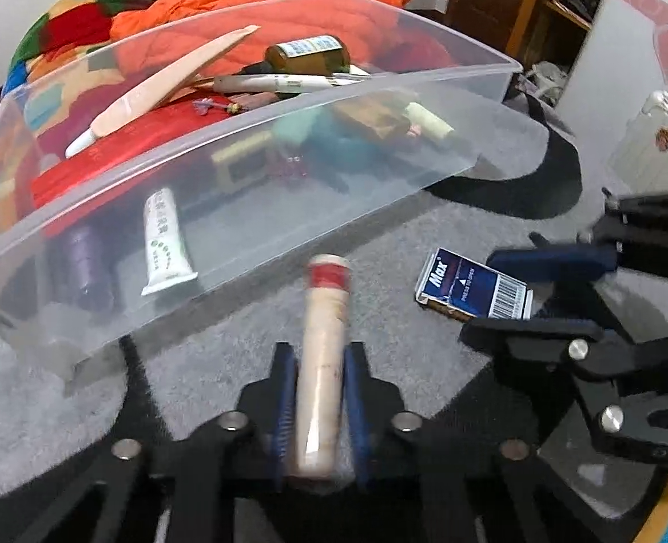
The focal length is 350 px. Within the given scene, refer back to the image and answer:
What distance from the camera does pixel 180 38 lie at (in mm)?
172

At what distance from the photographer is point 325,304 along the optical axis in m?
0.128

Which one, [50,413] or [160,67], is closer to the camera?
[50,413]

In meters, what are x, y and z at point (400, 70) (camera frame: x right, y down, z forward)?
(0.048, -0.143, 0.218)

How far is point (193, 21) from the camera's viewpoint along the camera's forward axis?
0.169 metres

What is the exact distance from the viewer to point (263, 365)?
0.126 metres

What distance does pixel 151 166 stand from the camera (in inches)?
3.15

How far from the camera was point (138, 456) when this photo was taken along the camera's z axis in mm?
61

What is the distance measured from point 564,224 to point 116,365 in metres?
0.246

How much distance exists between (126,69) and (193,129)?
0.260 ft

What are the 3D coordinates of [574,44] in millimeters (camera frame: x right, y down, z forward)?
(1114, -1024, 1070)

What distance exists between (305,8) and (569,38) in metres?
1.648

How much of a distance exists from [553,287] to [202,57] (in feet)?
0.741

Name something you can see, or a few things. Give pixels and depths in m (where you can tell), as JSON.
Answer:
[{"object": "clear bin", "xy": [264, 217]}, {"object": "beige tube", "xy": [321, 366], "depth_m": 0.114}]

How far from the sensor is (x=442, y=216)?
174mm

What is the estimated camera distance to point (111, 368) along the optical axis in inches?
4.63

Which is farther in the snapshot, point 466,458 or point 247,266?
point 247,266
